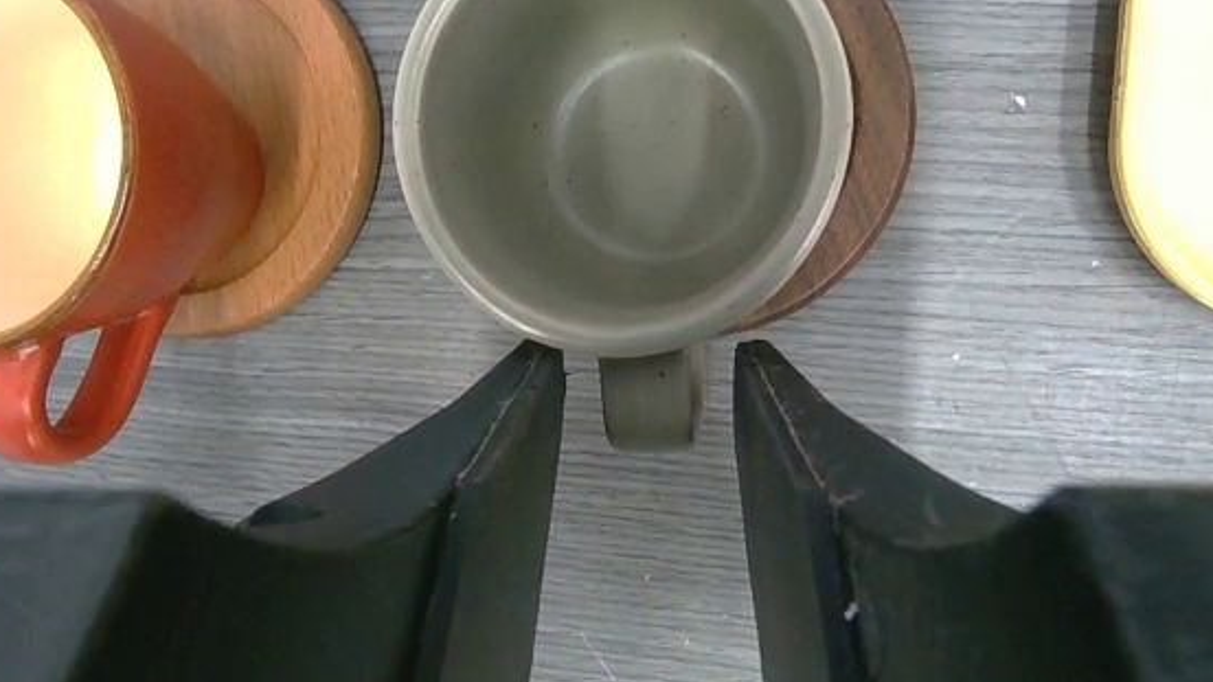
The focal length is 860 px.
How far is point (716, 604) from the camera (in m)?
0.179
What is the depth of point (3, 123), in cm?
13.4
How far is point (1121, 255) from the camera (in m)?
0.169
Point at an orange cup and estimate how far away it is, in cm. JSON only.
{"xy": [112, 161], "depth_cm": 13.1}
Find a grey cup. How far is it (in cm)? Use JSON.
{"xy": [624, 99], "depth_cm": 15.4}
